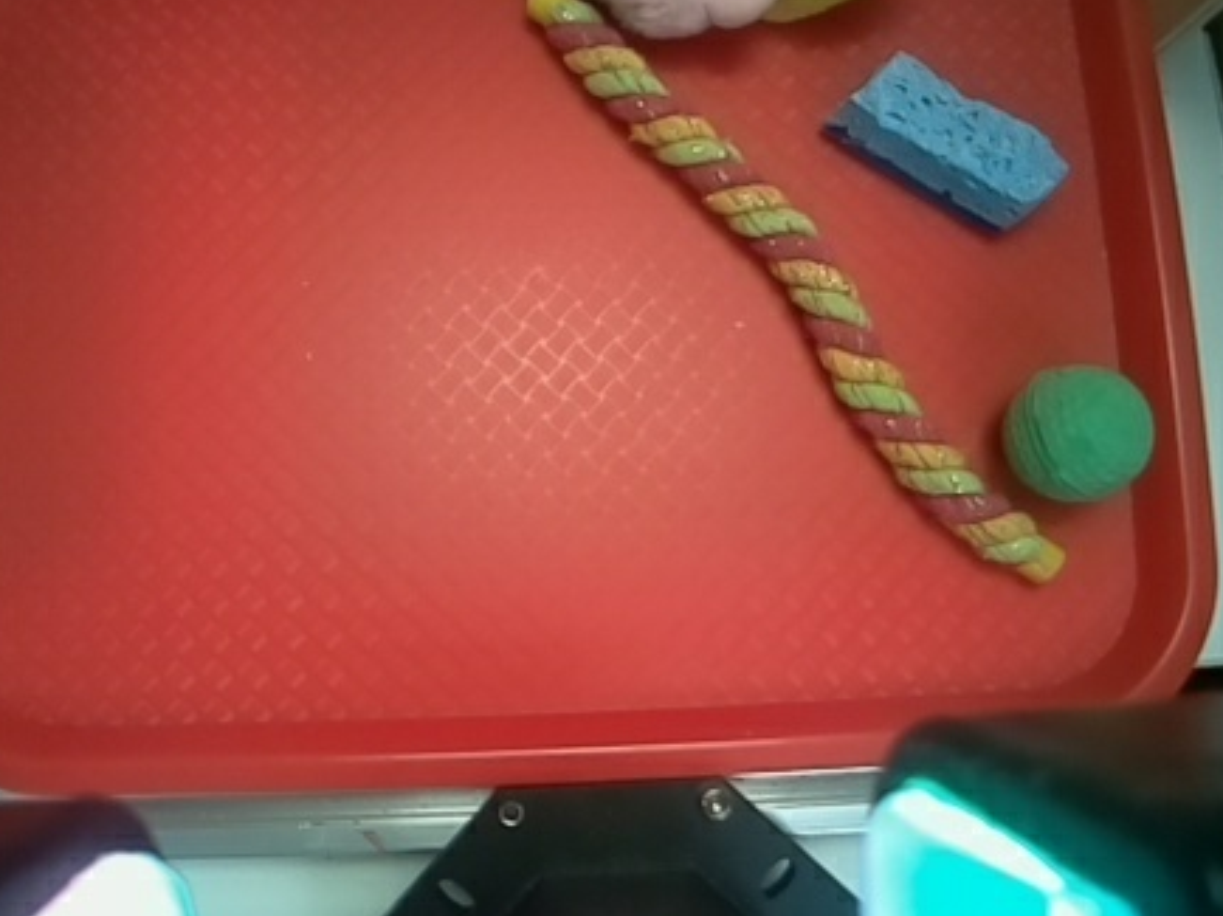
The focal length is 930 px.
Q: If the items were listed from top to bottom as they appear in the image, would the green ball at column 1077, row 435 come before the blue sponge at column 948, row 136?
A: No
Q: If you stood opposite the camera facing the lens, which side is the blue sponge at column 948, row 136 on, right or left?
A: Left
